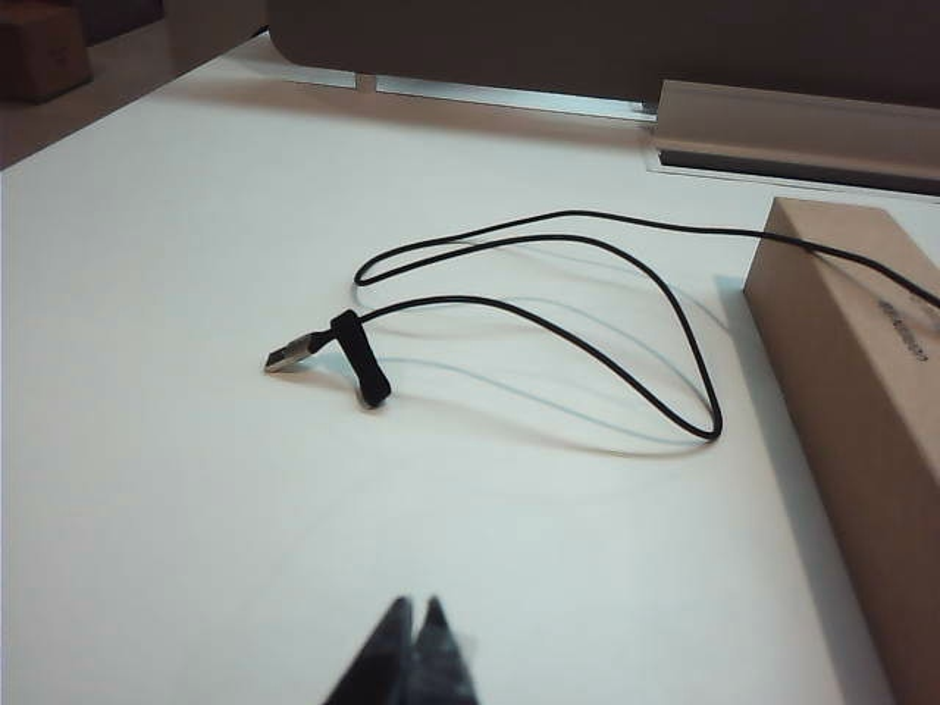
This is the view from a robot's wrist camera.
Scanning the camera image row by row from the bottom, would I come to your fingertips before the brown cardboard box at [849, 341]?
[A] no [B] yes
B
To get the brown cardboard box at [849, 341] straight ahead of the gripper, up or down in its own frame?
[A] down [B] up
A
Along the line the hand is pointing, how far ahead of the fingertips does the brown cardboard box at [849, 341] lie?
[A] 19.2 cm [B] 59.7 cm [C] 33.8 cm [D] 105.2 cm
A
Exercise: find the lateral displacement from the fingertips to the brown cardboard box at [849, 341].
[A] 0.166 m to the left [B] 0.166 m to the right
B
